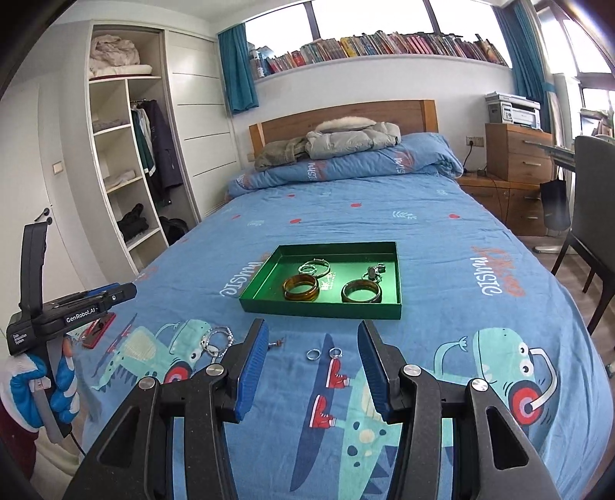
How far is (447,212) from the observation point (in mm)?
733

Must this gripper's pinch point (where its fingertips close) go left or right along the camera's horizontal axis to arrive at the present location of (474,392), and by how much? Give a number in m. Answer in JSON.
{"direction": "right", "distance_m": 0.050}

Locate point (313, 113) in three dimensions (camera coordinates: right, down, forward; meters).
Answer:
(0.001, -1.208, 1.655)

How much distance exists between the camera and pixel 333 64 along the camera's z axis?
142.5 centimetres

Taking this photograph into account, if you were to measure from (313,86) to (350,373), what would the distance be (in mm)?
2048

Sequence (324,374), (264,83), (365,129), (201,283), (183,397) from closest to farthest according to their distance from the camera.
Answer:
1. (183,397)
2. (324,374)
3. (201,283)
4. (365,129)
5. (264,83)

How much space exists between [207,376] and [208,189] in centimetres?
192.4

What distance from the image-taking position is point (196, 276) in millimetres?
641

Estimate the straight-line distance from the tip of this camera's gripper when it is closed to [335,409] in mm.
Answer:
205

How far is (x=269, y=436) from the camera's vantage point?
24.0 centimetres

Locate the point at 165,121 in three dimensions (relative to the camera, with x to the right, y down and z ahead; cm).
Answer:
(-107.3, -102.5, 125.1)

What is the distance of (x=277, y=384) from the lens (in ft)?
1.018

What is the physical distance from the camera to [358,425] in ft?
0.779

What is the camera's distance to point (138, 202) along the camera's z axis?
126.9cm

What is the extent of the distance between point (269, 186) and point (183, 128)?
2.754 ft

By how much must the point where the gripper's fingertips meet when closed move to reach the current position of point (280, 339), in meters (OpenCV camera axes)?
(-0.057, 0.093, 0.252)

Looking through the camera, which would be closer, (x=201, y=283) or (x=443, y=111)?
(x=201, y=283)

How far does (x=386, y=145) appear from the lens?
130.2 cm

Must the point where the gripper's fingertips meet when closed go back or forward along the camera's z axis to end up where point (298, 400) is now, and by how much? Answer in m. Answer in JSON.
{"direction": "forward", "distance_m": 0.153}

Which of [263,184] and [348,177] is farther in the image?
[263,184]

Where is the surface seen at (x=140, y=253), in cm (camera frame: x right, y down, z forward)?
(-133.0, -7.1, 147.2)

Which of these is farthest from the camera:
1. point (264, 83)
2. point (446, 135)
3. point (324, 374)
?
point (264, 83)

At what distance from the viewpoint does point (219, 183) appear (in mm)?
1835

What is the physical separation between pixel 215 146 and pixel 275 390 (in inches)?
79.39

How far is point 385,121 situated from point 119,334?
6.559 feet

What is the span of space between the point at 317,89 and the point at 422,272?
1.832m

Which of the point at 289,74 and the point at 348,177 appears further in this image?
the point at 289,74
